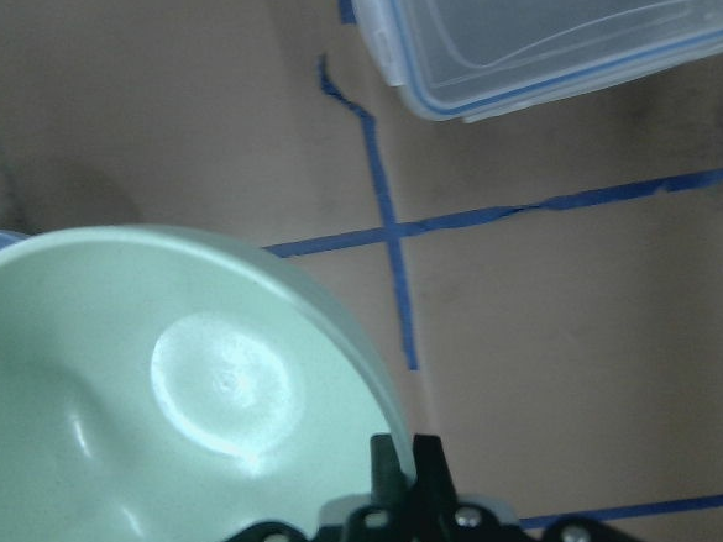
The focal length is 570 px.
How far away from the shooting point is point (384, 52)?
0.966ft

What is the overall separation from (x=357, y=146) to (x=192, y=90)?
0.369ft

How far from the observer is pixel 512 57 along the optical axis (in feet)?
1.148

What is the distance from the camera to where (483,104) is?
284 millimetres

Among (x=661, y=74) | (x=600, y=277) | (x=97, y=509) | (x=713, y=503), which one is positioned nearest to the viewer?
(x=97, y=509)

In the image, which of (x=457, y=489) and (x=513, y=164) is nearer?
(x=513, y=164)

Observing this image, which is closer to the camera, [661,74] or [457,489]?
[661,74]

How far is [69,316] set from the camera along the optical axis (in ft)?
0.556

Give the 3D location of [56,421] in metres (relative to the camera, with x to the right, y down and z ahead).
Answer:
(-0.097, 0.048, 0.183)

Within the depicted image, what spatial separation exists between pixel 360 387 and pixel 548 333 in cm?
25.8

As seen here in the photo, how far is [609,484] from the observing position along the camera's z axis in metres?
0.420

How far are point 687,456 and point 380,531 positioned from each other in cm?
38.7

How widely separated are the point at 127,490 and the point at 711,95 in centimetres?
37.7

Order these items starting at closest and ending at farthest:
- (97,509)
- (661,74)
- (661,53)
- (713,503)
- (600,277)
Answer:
(97,509)
(661,53)
(661,74)
(600,277)
(713,503)

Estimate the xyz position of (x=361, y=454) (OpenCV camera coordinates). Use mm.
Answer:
(0, 57, 179)

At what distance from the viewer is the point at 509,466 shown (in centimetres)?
42.2

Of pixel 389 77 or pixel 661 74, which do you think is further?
pixel 661 74

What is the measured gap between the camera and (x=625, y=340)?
0.390 metres

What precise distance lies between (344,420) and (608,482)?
1.053 ft

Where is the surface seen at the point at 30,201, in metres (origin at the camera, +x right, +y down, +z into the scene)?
(-0.229, -0.048, 0.397)

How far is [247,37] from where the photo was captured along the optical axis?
0.359m

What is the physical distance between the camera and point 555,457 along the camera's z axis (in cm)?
41.7

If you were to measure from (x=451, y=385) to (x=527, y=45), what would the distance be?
0.231 metres
